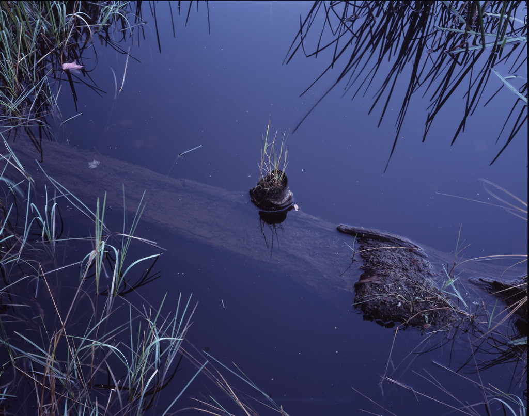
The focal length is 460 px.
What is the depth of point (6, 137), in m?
2.361
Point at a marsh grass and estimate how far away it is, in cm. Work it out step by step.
Position in the image: (272, 160)
Opposite edges: (269, 117), (270, 189)
Apparent size = √((270 − 269)² + (189 − 117)²) = 72 px
Real size ≈ 36.7 cm
Distance = focal length × real size ÷ apparent size = 460 × 36.7 ÷ 72 = 234.5 cm
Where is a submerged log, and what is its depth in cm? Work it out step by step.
Position in the image: (247, 241)
Opposite edges: (2, 152), (517, 270)
Apparent size = √((517 − 2)² + (270 − 152)²) = 528 px
Real size ≈ 247.9 cm
Distance = focal length × real size ÷ apparent size = 460 × 247.9 ÷ 528 = 216.0 cm
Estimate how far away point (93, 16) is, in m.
3.109
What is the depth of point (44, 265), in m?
1.918
